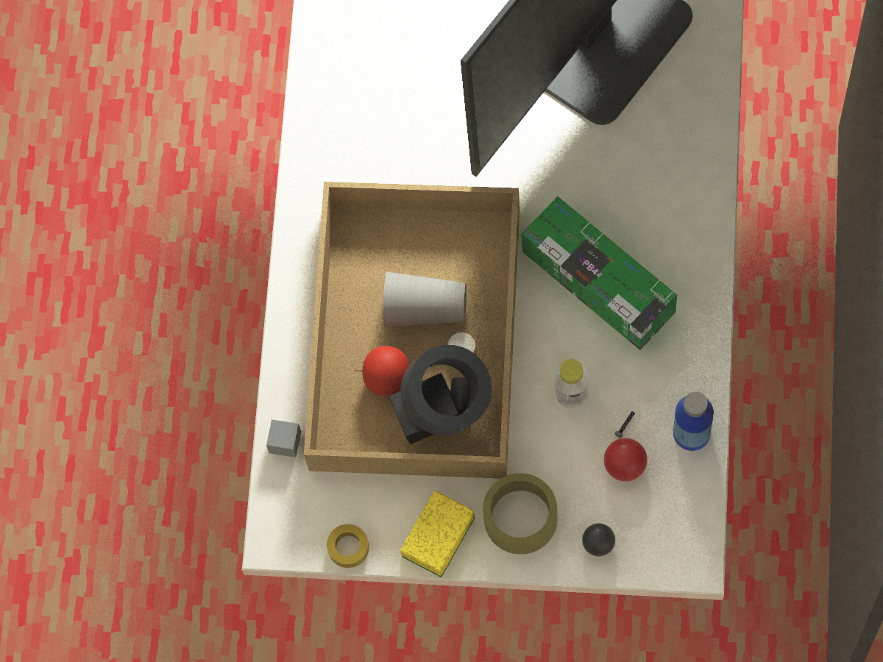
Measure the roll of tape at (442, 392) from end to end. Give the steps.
Physical span: about 11.8 cm
Opposite edges: (410, 418), (482, 361)
Span in the image = sqrt((482 - 410)^2 + (418 - 361)^2) = 92 px
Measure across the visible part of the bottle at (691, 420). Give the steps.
Physical span: about 4.8 cm
Opposite edges: (675, 418), (712, 423)
Span in the image = sqrt((712 - 675)^2 + (423 - 418)^2) = 37 px
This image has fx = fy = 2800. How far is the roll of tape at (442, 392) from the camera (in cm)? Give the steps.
Distance from the camera = focal length * physical span / span in the image = 2800 * 11.8 / 92 = 359.1 cm
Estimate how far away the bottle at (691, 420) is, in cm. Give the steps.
Distance from the camera = focal length * physical span / span in the image = 2800 * 4.8 / 37 = 363.2 cm
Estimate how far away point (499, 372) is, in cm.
370.8
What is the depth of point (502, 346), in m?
3.720
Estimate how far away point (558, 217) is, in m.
3.704
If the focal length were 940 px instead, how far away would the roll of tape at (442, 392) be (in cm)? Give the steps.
Distance from the camera = focal length * physical span / span in the image = 940 * 11.8 / 92 = 120.6 cm
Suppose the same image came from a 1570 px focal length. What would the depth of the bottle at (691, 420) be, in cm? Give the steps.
Distance from the camera = focal length * physical span / span in the image = 1570 * 4.8 / 37 = 203.7 cm
